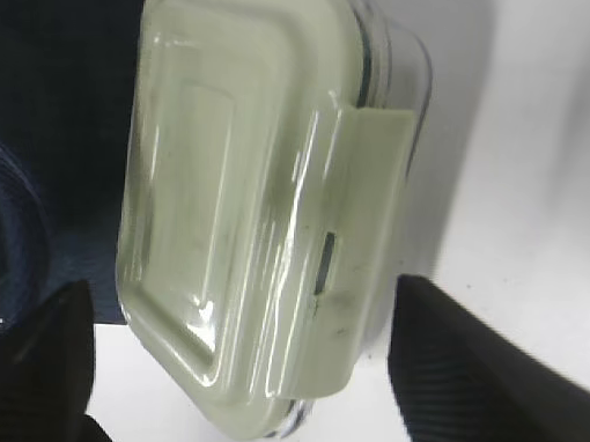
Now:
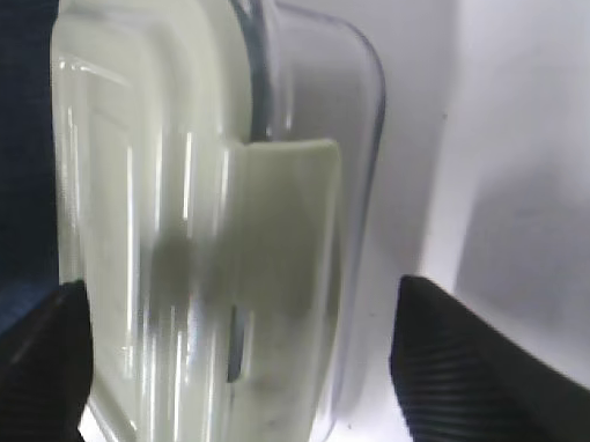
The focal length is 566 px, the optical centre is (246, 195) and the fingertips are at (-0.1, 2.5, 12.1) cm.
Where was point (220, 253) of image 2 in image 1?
[327, 191]
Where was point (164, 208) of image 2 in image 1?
[276, 157]
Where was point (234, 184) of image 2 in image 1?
[344, 138]
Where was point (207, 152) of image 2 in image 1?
[323, 113]
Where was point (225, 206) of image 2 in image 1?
[334, 155]
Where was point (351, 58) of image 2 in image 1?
[407, 56]
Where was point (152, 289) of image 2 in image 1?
[251, 224]
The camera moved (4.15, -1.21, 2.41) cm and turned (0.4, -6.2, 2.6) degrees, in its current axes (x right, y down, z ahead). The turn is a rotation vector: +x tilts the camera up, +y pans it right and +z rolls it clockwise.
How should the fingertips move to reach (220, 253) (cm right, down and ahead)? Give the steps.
Same point in image 1: (327, 191)
Lens distortion: small
Without the rotation = (327, 191) rotated by (-0.4, 6.2, -2.6) degrees = (391, 190)
Parallax in x = 391 - 220 = 171 px
Pixels from centre = 391 - 246 = 145 px
Depth = (focal length · move right - pixels from centre · move ahead) / parallax = (566 · 4.15 - 145 · 2.41) / 171 = (2348.9 - 349.45) / 171 = 1999.45 / 171 = 11.7 cm
Right of the camera = (x - centre x) · depth / focal length = (220 - 246) · 11.7 / 566 = -0.5 cm
Down from the camera = (y - centre y) · depth / focal length = (253 - 195) · 11.7 / 566 = 1.2 cm
Offset = (right, down, depth) - fingertips = (-0.5, 1.2, 11.7) - (-0.1, 2.5, 12.1) = (-0.4, -1.3, -0.4) cm
Between the fingers? maybe
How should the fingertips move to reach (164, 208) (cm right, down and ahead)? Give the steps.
Same point in image 1: (276, 157)
Lens distortion: small
Without the rotation = (276, 157) rotated by (-0.4, 6.2, -2.6) degrees = (336, 158)
Parallax in x = 336 - 164 = 172 px
Pixels from centre = 336 - 246 = 90 px
Depth = (focal length · move right - pixels from centre · move ahead) / parallax = (566 · 4.15 - 90 · 2.41) / 172 = (2348.9 - 216.9) / 172 = 2132 / 172 = 12.4 cm
Right of the camera = (x - centre x) · depth / focal length = (164 - 246) · 12.4 / 566 = -1.8 cm
Down from the camera = (y - centre y) · depth / focal length = (208 - 195) · 12.4 / 566 = 0.3 cm
Offset = (right, down, depth) - fingertips = (-1.8, 0.3, 12.4) - (-0.1, 2.5, 12.1) = (-1.7, -2.2, 0.3) cm
Between the fingers? no
